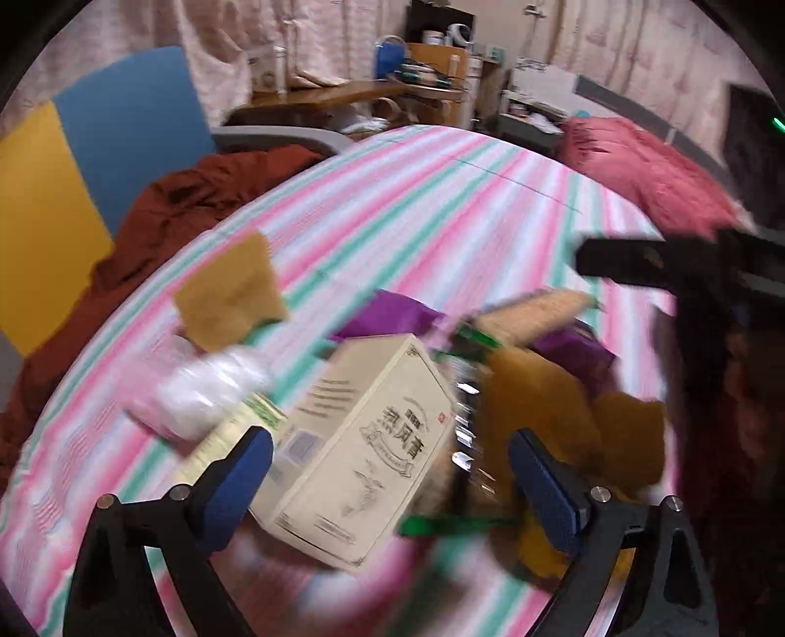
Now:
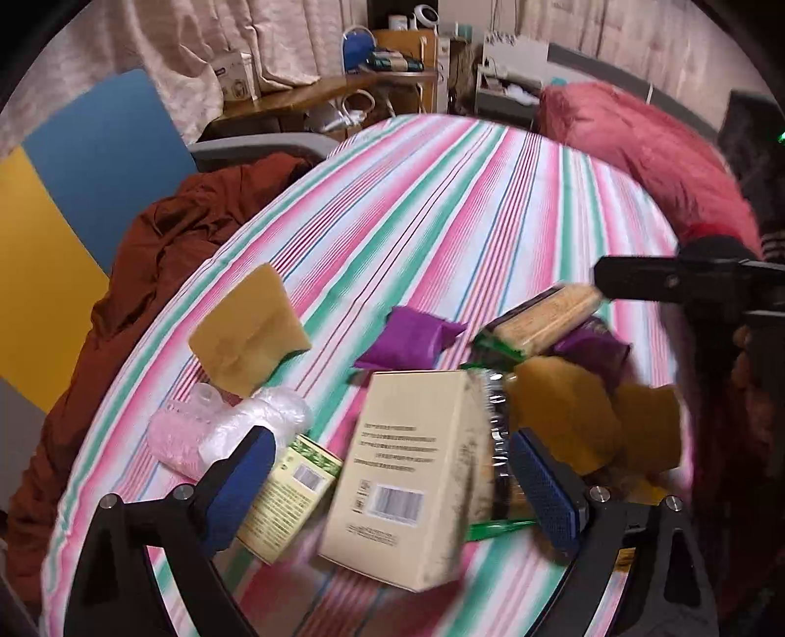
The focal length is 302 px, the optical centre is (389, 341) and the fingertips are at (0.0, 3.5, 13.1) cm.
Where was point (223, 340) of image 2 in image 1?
[202, 296]
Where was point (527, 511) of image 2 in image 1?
[491, 510]
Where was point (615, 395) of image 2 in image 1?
[597, 404]
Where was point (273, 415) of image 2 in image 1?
[237, 372]
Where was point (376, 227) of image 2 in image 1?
[374, 218]
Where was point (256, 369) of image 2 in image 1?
[230, 327]
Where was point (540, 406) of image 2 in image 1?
[515, 401]
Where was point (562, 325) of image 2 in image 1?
[545, 323]
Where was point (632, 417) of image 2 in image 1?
[613, 427]
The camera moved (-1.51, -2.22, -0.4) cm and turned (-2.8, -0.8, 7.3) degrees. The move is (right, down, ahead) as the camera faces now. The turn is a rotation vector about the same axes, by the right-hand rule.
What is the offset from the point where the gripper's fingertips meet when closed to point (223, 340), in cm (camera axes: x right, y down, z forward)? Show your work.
In image 1: (202, 296)
Lens distortion: too large to triangulate
Depth by eye ≈ 17.2 cm
Right of the camera ≈ -10.6 cm
Down from the camera ≈ -0.1 cm
From the fingertips = (right, down, depth) - fingertips = (-10.6, -0.1, 17.2) - (0.0, 3.5, 13.1) = (-10.6, -3.6, 4.1) cm
Between the fingers? no
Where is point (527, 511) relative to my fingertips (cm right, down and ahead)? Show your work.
In image 1: (491, 510)
Lens distortion: too large to triangulate
Depth by eye ≈ 13.5 cm
Right of the camera ≈ 7.6 cm
Down from the camera ≈ 9.4 cm
From the fingertips = (right, down, depth) - fingertips = (7.6, 9.4, 13.5) - (0.0, 3.5, 13.1) = (7.6, 5.9, 0.4) cm
Between the fingers? no
